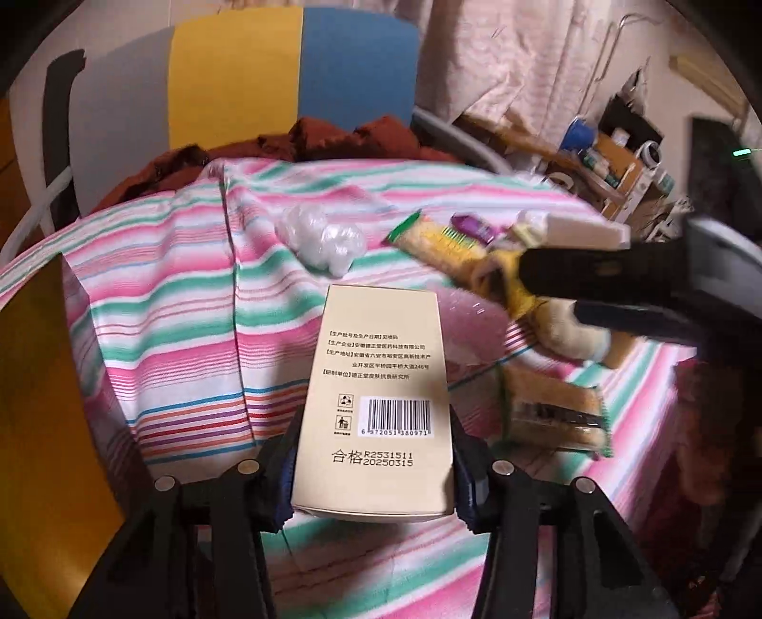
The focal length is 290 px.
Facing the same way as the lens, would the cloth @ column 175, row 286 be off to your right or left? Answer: left
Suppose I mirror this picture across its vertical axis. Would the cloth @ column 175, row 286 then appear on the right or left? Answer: right
